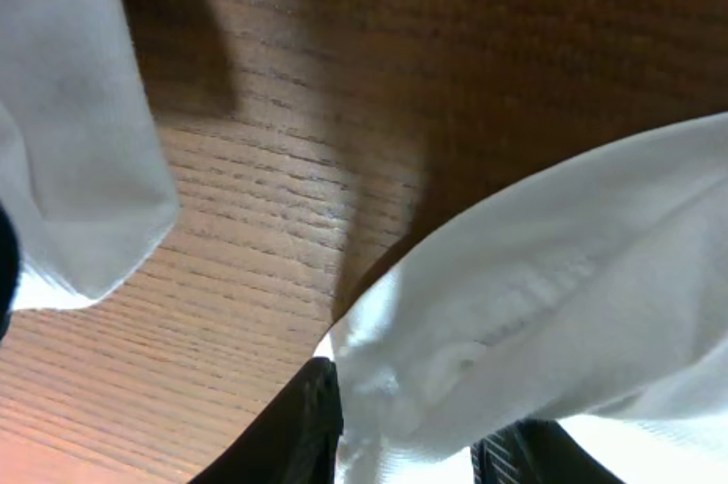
offset to the white fabric at (14, 41), gripper frame: left 1.8 inches, up 2.5 inches and back 0.3 inches
